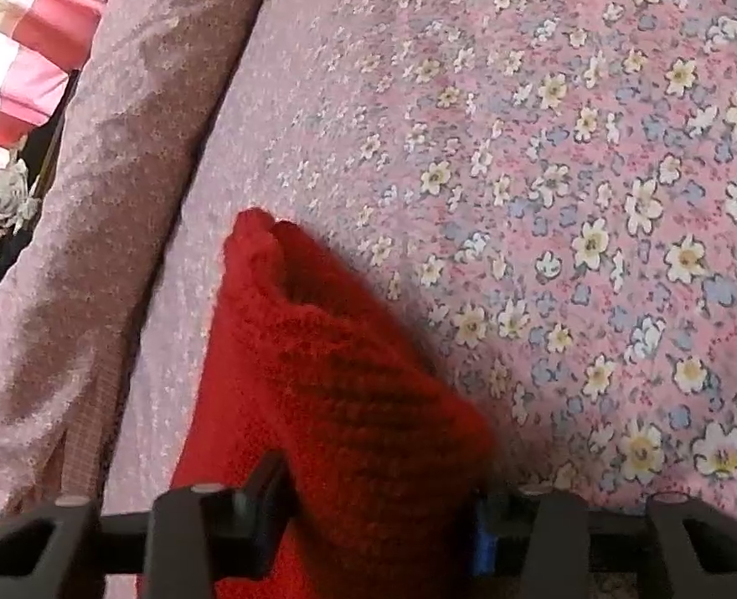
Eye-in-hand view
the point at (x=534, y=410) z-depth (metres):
0.14
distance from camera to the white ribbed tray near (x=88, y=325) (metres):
not in frame
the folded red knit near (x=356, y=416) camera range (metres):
0.12
